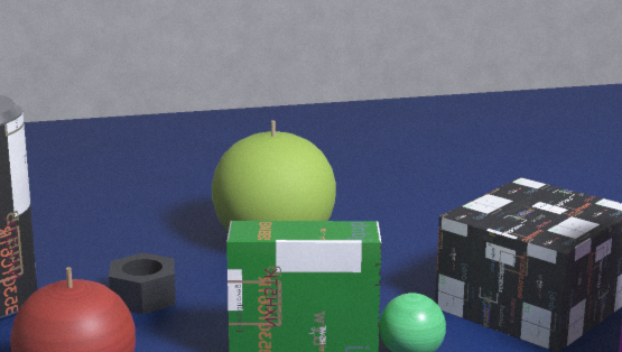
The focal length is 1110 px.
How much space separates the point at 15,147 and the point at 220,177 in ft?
0.481

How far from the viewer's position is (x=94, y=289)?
0.546 metres

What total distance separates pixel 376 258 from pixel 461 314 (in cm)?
10.0

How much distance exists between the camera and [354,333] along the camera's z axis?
580 mm

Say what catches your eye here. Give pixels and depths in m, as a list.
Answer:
- nut (144, 281): 0.638 m
- ball (412, 326): 0.578 m
- box (304, 293): 0.572 m

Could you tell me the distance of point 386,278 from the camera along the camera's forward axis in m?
0.694

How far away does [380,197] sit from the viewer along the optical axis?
82.8 centimetres

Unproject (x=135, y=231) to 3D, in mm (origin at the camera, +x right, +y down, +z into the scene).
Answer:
(-122, 38, 763)

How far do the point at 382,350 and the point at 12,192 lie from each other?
0.224 meters

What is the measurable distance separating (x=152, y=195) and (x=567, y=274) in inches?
13.81

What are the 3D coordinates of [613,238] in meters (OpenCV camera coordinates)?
(0.169, 0.035, 0.626)

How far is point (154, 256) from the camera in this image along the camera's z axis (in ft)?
2.207

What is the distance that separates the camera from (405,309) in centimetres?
58.2

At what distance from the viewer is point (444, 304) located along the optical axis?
0.648 meters

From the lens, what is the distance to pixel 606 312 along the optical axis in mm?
643
